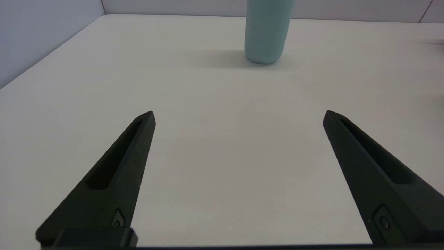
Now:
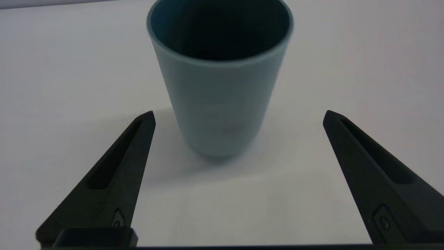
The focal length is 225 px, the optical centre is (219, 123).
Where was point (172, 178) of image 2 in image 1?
[236, 70]
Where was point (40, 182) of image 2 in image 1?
[172, 65]
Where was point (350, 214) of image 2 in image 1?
[330, 92]
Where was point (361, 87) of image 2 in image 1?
[352, 55]
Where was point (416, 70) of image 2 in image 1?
[390, 53]
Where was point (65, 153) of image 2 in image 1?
[183, 58]
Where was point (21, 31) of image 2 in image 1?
[160, 20]
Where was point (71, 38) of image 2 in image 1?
[186, 24]
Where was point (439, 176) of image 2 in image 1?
[388, 87]
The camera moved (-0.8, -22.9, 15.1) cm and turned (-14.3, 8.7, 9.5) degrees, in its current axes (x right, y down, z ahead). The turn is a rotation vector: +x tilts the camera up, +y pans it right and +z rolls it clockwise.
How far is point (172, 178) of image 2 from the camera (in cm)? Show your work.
In image 1: (236, 70)
Lens distortion: small
Without the rotation = (236, 70) rotated by (14.3, -8.7, -9.5) degrees = (187, 6)
Disparity in y = 6 − 178 = -172 px
Pixels from centre = 6 − 123 = -117 px
Depth = (focal length × move down − pixels from centre × move ahead) / disparity = (225 × (-22.9) − (-117) × 15.1) / (-172) = (-5152.5 − (-1766.7)) / (-172) = -3385.8 / (-172) = 19.7 cm
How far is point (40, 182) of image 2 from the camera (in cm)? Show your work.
In image 1: (172, 65)
Lens distortion: small
Without the rotation = (172, 65) rotated by (14.3, -8.7, -9.5) degrees = (112, 8)
Disparity in y = 8 − 182 = -174 px
Pixels from centre = 8 − 123 = -115 px
Depth = (focal length × move down − pixels from centre × move ahead) / disparity = (225 × (-22.9) − (-115) × 15.1) / (-174) = (-5152.5 − (-1736.5)) / (-174) = -3416 / (-174) = 19.6 cm
